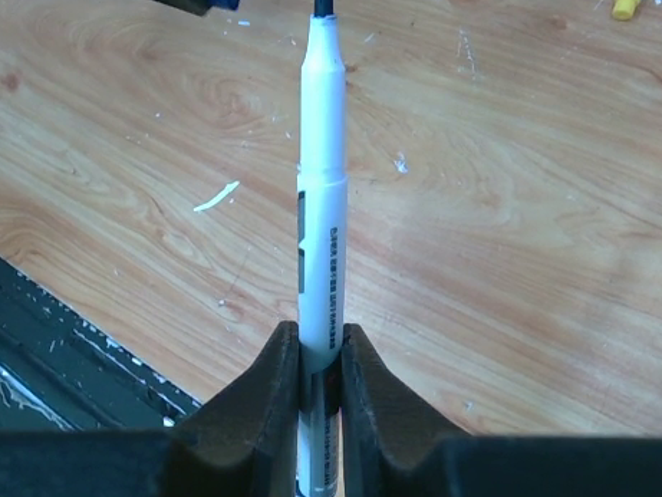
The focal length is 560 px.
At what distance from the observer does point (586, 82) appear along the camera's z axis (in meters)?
0.261

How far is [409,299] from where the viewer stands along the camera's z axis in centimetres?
28.1

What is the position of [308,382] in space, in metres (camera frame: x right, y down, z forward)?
(-0.005, 0.031, 0.129)

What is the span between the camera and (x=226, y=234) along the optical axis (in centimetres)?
32.5

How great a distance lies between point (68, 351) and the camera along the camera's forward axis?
1.185 feet

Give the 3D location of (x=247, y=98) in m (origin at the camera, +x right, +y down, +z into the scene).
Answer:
(-0.049, -0.088, 0.330)

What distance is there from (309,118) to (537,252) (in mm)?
188

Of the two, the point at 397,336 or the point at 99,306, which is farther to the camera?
the point at 99,306

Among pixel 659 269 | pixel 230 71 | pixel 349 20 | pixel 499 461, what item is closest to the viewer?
pixel 499 461

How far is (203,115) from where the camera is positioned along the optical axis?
341 millimetres

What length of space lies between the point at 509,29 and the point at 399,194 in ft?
0.317

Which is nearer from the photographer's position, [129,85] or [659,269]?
[659,269]

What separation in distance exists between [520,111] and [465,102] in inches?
1.06

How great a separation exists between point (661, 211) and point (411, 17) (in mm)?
156

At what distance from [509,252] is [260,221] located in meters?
0.136

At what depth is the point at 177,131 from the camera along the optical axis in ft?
1.139

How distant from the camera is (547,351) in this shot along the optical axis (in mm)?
254

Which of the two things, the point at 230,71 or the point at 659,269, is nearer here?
the point at 659,269

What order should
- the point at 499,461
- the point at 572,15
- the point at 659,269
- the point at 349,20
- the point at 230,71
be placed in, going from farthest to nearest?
the point at 230,71 > the point at 349,20 > the point at 572,15 > the point at 659,269 > the point at 499,461

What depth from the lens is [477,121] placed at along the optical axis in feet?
0.912

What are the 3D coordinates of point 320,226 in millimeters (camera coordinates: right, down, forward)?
(-2, -4, 112)

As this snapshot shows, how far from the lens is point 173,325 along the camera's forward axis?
0.332 metres

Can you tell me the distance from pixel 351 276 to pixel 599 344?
4.79 inches
